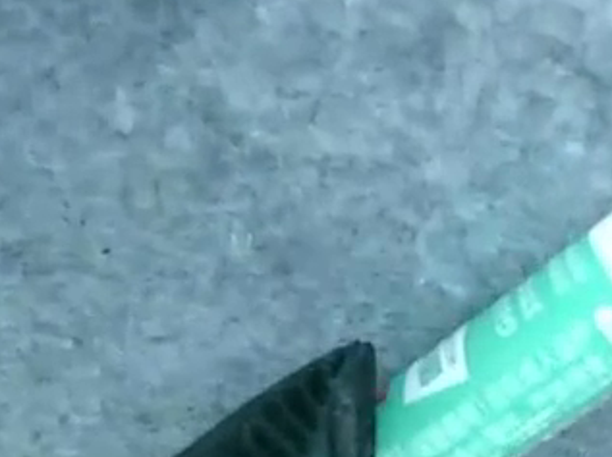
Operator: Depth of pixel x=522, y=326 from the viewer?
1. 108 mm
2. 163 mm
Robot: 1.
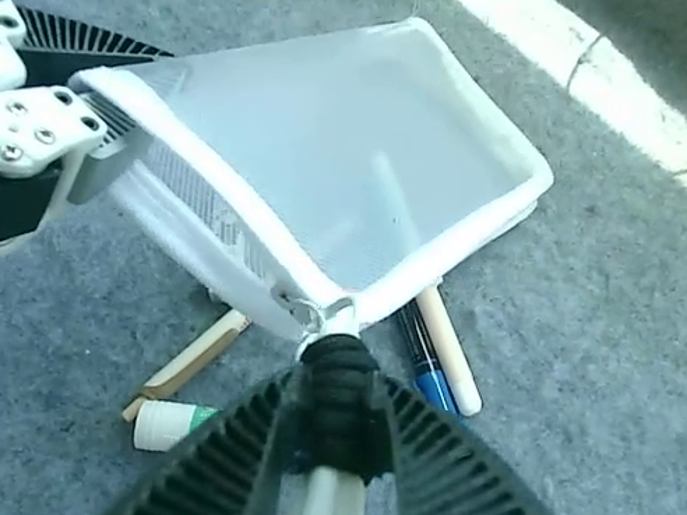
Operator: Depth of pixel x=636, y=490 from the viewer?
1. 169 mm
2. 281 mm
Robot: 2.
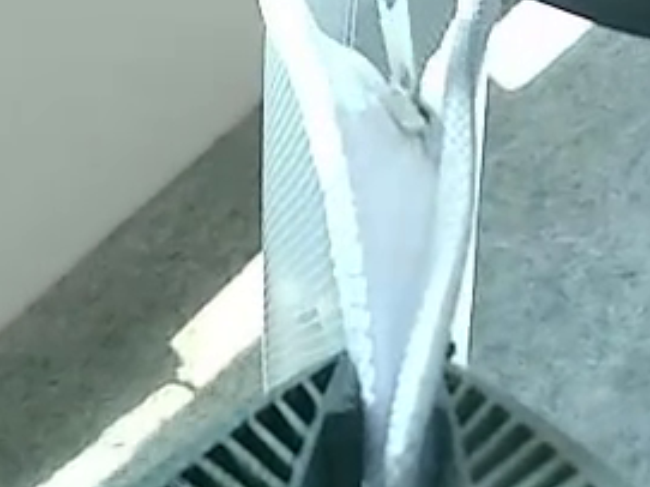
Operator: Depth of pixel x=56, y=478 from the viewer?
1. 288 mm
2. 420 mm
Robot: 2.
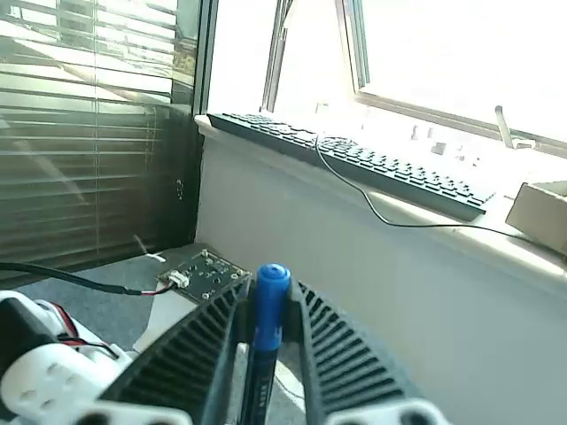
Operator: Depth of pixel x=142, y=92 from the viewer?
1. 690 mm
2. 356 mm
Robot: 1.
